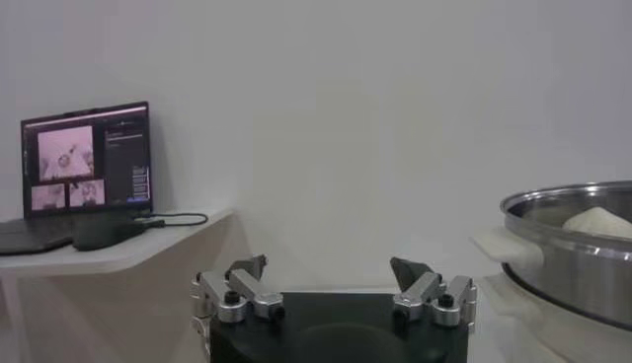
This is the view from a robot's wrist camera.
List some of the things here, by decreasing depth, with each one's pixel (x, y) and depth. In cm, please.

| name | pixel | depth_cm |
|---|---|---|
| black laptop | [77, 167] | 75.5 |
| black electronic device | [20, 236] | 57.5 |
| black electronic device | [112, 229] | 49.4 |
| silver steamer pot | [590, 275] | 26.8 |

